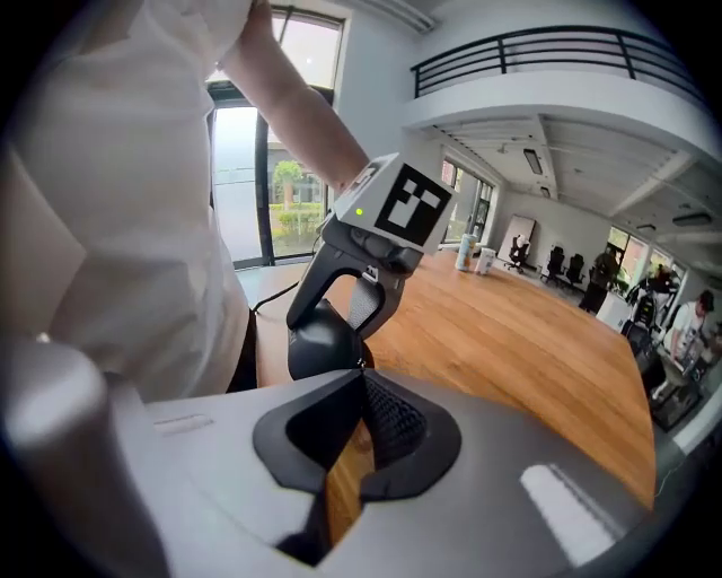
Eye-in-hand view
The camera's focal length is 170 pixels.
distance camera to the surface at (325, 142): 5.9 in
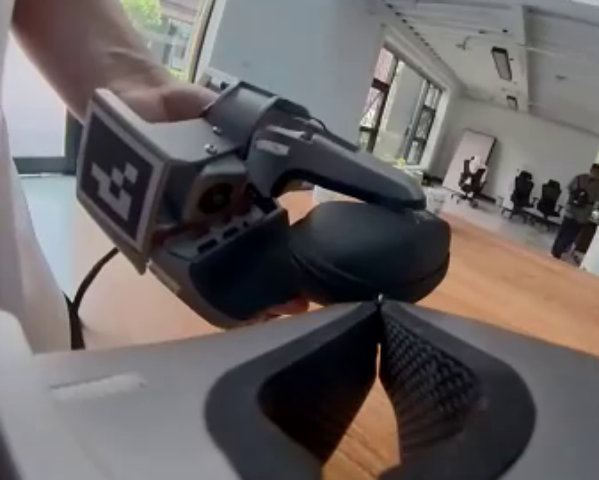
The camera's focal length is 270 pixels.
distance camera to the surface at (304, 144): 5.8 in
